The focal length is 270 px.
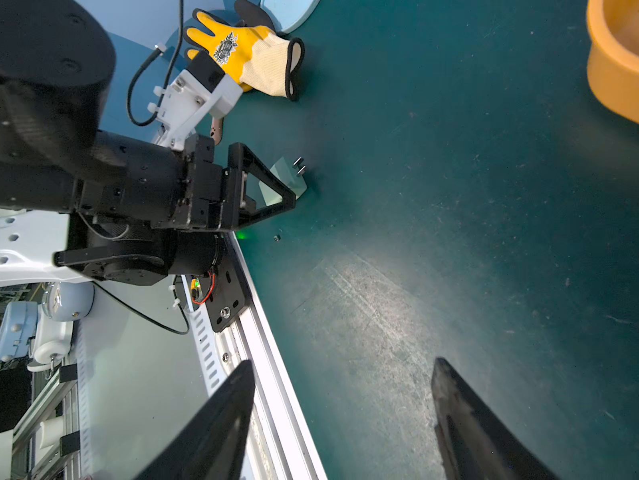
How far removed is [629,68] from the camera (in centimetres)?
12.2

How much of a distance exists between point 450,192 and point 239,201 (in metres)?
0.173

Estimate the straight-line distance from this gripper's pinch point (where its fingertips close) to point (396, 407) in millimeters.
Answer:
163

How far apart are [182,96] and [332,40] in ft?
0.684

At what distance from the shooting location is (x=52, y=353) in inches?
23.17

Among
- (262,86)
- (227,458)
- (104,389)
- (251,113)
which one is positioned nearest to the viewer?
(227,458)

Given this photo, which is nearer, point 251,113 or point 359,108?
point 359,108

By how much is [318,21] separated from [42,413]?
896 mm

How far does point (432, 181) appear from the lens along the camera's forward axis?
231mm

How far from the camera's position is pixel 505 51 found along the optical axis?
209 millimetres

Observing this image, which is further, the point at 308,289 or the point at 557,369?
the point at 308,289

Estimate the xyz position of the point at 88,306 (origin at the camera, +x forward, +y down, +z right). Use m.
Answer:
(0.597, 0.127, -0.478)

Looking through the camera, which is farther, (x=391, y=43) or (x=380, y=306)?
(x=391, y=43)

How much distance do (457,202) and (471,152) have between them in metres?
0.040

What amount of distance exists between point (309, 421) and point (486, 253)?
219mm

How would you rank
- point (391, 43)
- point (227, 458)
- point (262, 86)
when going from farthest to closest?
point (262, 86)
point (391, 43)
point (227, 458)

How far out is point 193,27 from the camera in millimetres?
422

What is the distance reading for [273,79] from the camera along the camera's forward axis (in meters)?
0.336

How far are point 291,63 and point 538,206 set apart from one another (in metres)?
0.293

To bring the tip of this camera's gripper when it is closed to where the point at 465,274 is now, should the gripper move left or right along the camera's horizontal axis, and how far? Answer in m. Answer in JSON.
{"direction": "right", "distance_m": 0.105}

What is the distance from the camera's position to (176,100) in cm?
20.6

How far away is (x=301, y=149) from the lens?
1.068 feet

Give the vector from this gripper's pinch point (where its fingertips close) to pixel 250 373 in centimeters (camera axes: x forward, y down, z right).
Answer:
(0.7, -0.1, -3.6)

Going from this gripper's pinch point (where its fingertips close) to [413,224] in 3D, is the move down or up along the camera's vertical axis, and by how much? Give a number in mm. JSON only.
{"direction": "up", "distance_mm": 61}

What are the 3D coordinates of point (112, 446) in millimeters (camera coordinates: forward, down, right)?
(470, 309, -332)

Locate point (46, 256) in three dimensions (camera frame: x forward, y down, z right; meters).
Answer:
(0.237, 0.012, -0.225)

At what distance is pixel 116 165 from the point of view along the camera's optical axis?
17.5 cm
